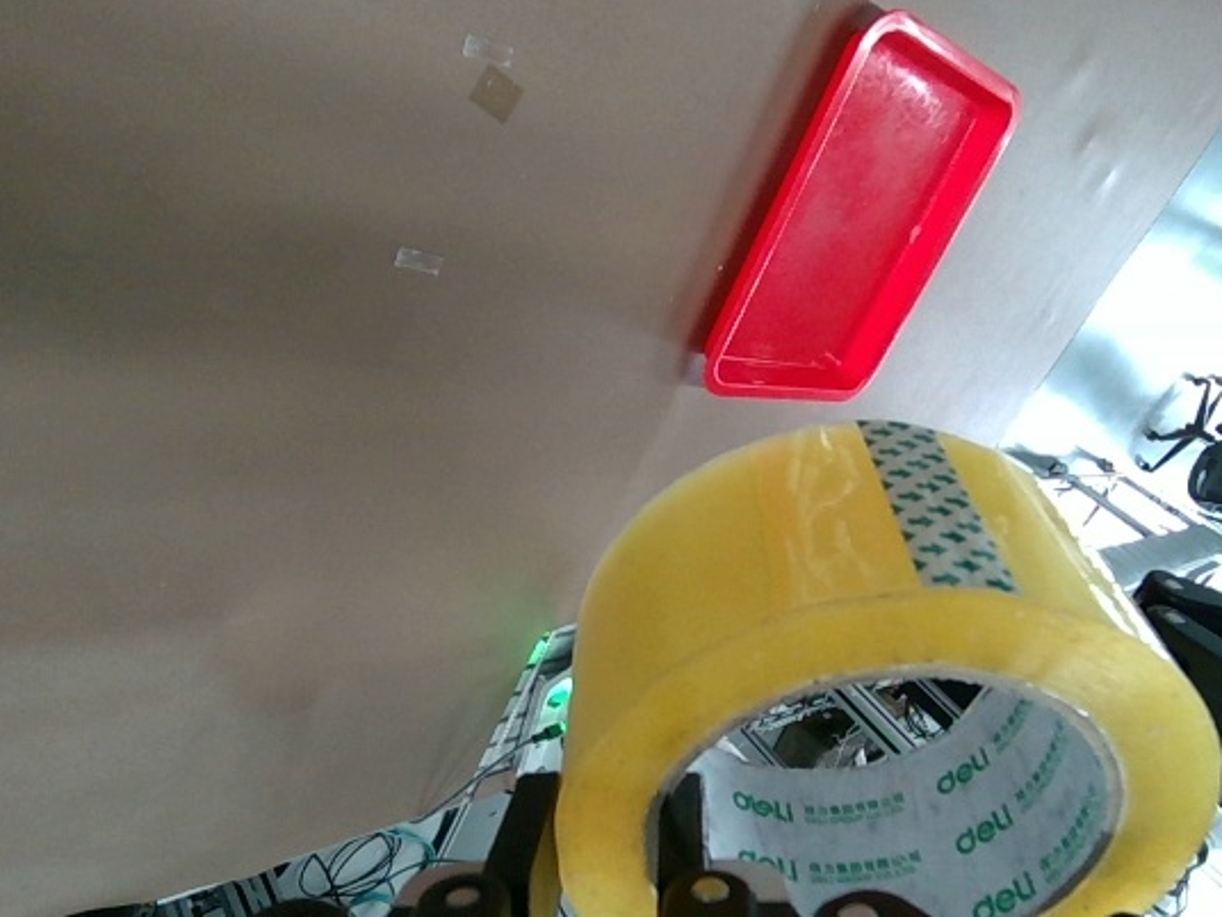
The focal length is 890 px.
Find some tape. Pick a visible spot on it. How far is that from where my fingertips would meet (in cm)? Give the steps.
Where the fingertips would meet: pixel (610, 823), depth ≈ 16.4 cm
Tape: pixel (869, 553), depth ≈ 12.5 cm
Forward = object depth − fingertip depth = 12.5 − 16.4 = -3.9 cm
Right of the fingertips ≈ 3.9 cm
Down from the fingertips ≈ -5.3 cm
Straight-line distance = √(forward² + right² + down²) = √((-3.9)² + 3.9² + (-5.3)²) = 7.6 cm
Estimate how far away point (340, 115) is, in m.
0.48
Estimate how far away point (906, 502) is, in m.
0.13
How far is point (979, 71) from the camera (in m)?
0.78
